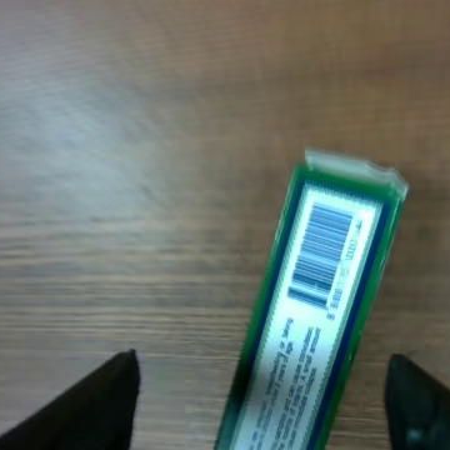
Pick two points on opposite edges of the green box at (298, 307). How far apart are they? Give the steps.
Physical size ≈ 2.5 cm
Edges: (259, 296), (362, 326)
Apparent size = √((362 − 259)² + (326 − 296)²) = 107 px
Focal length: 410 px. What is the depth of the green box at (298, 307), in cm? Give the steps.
Distance from the camera = focal length × physical size ÷ apparent size = 410 × 2.5 ÷ 107 = 9.6 cm
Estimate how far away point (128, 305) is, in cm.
13.9
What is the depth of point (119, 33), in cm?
13.4
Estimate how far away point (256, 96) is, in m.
0.13
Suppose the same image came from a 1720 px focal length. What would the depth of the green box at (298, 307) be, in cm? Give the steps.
Distance from the camera = focal length × physical size ÷ apparent size = 1720 × 2.5 ÷ 107 = 40.2 cm
